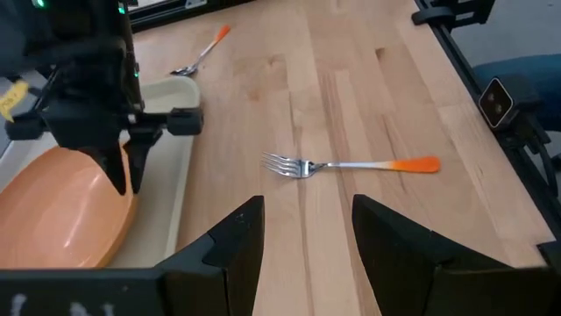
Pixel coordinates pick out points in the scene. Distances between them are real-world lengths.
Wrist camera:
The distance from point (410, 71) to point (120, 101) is fourteen inches.
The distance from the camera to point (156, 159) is seventeen inches.
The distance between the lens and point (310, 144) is fifteen inches.
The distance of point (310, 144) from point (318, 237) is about five inches.
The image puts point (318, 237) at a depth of twelve inches.
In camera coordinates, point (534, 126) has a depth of eleven inches.
